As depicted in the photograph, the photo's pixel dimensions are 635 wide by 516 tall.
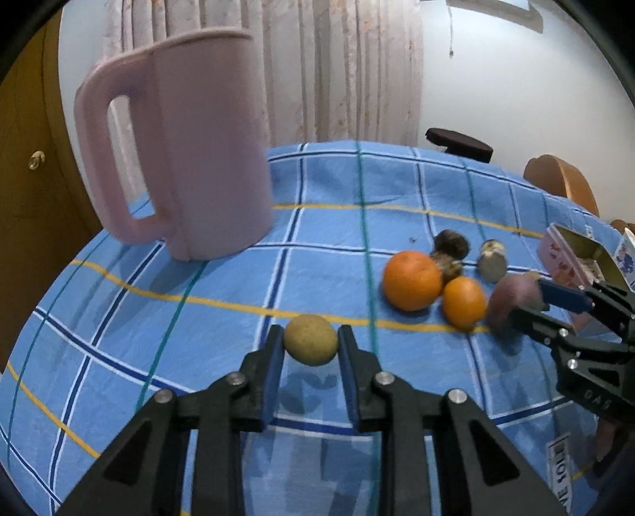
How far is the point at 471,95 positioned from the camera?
4.663 feet

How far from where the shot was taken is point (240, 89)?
0.148 m

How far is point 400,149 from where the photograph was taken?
0.287 m

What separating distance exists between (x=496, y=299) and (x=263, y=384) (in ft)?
0.553

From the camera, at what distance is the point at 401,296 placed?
16.1 centimetres

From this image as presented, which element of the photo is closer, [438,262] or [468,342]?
[468,342]

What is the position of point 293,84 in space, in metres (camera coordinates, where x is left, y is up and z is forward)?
(0.078, 0.815, 0.824)

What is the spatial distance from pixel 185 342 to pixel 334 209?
0.209 m

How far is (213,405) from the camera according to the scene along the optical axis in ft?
0.203

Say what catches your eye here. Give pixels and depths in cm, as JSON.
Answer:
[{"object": "small yellow-green fruit", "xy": [310, 339], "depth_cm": 10.5}, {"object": "blue checked tablecloth", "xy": [238, 285], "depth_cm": 19.8}]

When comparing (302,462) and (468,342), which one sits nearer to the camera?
(302,462)

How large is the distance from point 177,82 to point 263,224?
163mm

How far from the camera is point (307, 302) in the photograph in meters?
0.183

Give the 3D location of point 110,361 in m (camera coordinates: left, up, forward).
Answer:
(0.163, -0.073, 0.137)

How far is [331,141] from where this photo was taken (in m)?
1.159

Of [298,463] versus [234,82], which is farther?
[234,82]

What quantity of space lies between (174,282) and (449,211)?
0.317 metres

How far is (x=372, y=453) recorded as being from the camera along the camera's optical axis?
0.103 metres
